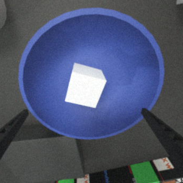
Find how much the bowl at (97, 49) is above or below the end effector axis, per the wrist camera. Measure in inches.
Up: 1.6 inches.
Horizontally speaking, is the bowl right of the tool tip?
Yes.
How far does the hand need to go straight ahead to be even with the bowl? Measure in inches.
1.2 inches.
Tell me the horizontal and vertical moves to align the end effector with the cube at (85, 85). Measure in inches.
Right: 0.0 inches / up: 0.7 inches.
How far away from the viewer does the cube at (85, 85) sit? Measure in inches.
3.3 inches.
